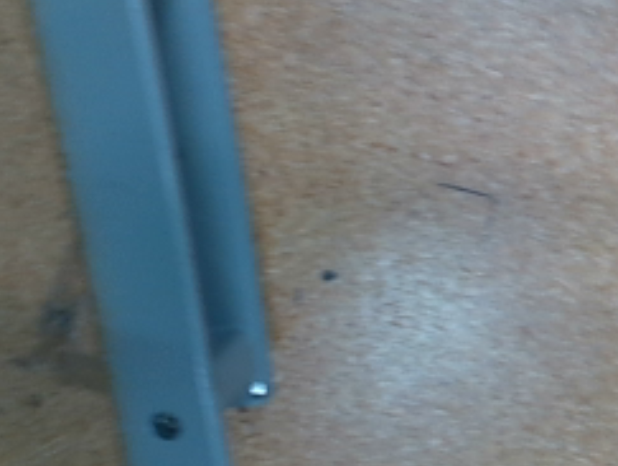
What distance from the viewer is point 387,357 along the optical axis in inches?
8.91

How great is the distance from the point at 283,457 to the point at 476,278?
0.080 m

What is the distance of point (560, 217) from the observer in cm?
21.3

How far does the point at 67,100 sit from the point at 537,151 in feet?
0.400

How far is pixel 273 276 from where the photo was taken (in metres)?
0.225

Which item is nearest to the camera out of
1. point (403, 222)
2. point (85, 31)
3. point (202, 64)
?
point (85, 31)

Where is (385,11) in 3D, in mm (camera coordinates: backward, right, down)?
(-207, 20, -58)

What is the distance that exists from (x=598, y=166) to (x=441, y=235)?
4.5 cm

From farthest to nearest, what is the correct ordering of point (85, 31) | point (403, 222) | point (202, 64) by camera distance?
point (403, 222)
point (202, 64)
point (85, 31)

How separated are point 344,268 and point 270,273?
0.070 feet

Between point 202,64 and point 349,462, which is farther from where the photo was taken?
point 349,462

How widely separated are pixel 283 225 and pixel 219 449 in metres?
0.072

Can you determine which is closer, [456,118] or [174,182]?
[174,182]

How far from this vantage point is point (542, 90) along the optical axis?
0.207 meters

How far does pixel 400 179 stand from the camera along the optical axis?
0.706 feet

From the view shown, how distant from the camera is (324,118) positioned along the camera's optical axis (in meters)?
0.214

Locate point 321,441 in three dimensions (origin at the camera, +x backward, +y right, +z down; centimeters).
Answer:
(-23.4, 0.4, 6.3)

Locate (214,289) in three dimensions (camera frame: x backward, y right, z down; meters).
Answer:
(-0.202, -0.024, 0.015)

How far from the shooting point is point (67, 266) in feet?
0.753

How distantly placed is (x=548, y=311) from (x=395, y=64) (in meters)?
0.081

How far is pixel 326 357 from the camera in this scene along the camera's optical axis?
0.749 feet

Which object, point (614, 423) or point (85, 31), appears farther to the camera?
point (614, 423)

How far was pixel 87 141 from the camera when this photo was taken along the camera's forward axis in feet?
0.520
